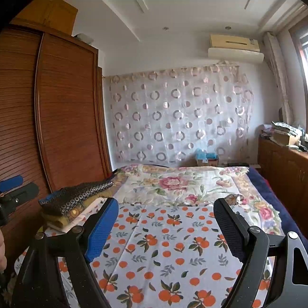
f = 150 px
I need to know which is nearer the camera, the wardrobe @ 56,123 or the bed @ 186,182. Return JSON.
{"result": "wardrobe"}
I need to know which is nearer the camera, the orange-print sheet @ 171,246 or the point at 172,114. Return JSON.
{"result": "orange-print sheet @ 171,246"}
I need to know which is nearer the camera, the point at 102,114 or the point at 89,129. Return JSON.
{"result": "point at 89,129"}
I need to know which is nearer the camera, the point at 57,186 or the point at 207,163. Return JSON.
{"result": "point at 57,186"}
Checking: how far is the point at 229,78 from my camera right now? Give it in centimetres. Return JSON.
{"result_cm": 183}
Find the depth of the point at 230,57. Give it in centimetres. Return JSON.
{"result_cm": 163}
